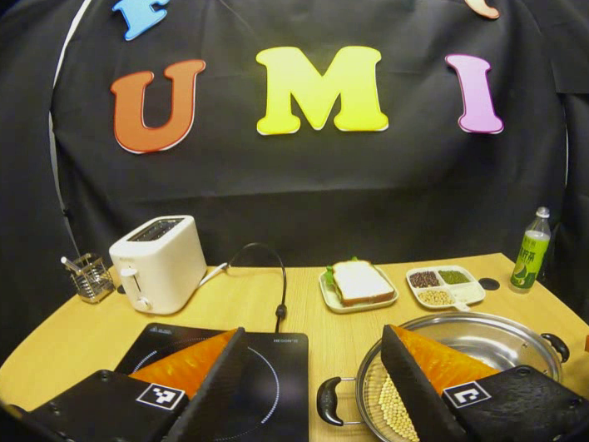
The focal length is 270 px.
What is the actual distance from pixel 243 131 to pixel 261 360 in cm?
59.7

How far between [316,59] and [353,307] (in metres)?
0.701

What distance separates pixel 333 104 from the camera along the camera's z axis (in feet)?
2.098

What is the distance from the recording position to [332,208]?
0.697 metres

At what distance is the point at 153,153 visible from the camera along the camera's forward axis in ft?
2.177

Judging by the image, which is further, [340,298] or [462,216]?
[462,216]

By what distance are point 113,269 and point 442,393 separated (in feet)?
2.718

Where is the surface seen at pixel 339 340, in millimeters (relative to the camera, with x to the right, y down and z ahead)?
(71, 229, 404)

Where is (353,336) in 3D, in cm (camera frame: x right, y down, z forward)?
(9.8, 22.6, 40.9)

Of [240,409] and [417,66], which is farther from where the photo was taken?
[417,66]

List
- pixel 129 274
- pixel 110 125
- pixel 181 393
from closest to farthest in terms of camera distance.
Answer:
1. pixel 181 393
2. pixel 129 274
3. pixel 110 125

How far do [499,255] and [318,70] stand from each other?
781 millimetres

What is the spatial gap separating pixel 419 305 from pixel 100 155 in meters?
0.986

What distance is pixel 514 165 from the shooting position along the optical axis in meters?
0.618

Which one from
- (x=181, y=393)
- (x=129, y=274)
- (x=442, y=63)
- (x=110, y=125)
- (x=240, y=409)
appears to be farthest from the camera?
(x=110, y=125)

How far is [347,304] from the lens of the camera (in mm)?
474

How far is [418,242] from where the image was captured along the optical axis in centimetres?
71.8

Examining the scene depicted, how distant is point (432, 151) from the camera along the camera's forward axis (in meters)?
0.635

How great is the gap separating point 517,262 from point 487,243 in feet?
1.074

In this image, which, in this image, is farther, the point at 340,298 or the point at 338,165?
the point at 338,165

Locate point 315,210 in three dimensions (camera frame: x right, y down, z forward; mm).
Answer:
(56, -32, 699)

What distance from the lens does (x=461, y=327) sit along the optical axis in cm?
32.3

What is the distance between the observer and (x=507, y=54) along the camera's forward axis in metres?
0.490
